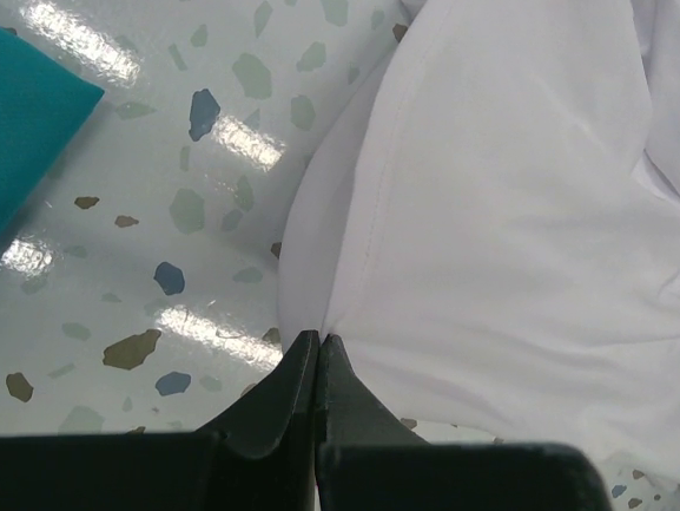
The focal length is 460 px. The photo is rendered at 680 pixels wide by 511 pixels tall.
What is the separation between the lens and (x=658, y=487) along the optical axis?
0.401 m

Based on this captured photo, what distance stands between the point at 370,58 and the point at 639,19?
17.2 cm

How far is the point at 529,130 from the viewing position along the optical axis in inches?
9.83

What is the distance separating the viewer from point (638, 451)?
352 mm

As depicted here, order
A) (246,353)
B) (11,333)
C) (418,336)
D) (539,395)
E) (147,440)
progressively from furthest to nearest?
(539,395) → (418,336) → (246,353) → (11,333) → (147,440)

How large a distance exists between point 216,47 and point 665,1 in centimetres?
25.3

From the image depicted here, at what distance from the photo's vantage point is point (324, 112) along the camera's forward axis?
218mm

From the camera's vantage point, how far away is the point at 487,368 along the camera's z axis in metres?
0.275

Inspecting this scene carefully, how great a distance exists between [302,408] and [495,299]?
0.668 feet

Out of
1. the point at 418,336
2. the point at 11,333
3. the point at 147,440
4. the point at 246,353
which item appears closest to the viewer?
the point at 147,440

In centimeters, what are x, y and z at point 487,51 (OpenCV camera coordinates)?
(7.5, -10.3, 23.3)

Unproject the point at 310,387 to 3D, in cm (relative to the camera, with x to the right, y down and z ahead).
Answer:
(-0.6, 2.8, 9.8)

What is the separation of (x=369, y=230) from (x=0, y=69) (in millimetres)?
154

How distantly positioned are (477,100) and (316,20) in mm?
90

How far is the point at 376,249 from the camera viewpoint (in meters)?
0.232

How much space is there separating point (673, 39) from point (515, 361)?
0.695ft

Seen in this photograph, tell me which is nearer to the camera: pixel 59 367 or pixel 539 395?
pixel 59 367

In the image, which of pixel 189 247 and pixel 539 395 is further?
pixel 539 395

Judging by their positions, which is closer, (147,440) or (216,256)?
(147,440)

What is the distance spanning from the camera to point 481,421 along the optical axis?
0.935 feet

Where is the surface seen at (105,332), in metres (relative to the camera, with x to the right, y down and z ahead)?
(-0.103, 0.034, 0.201)

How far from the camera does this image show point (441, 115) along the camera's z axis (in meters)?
0.231

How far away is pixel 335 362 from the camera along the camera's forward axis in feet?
0.368
